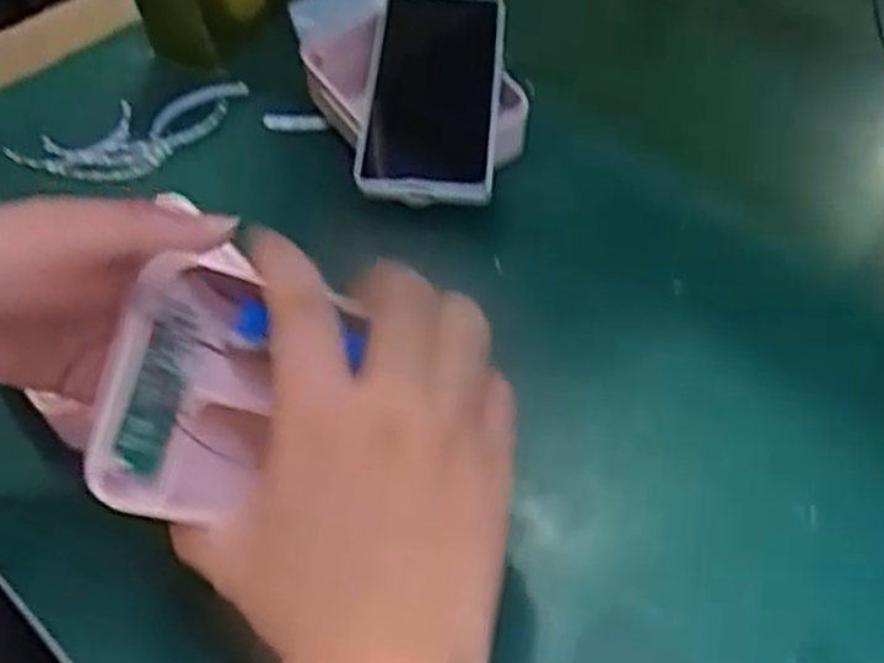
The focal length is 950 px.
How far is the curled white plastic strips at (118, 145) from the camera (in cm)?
62.8
